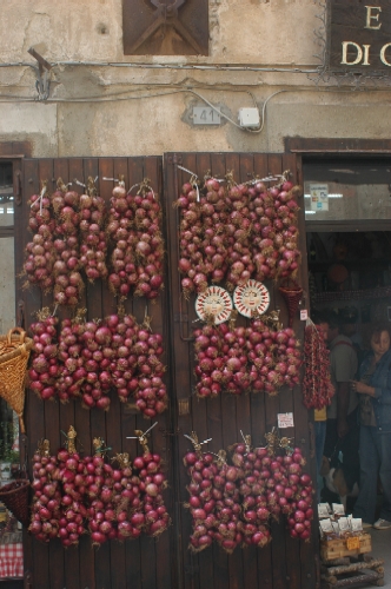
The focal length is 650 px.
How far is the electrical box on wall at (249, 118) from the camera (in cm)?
503.9
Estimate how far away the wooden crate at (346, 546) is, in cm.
498.8
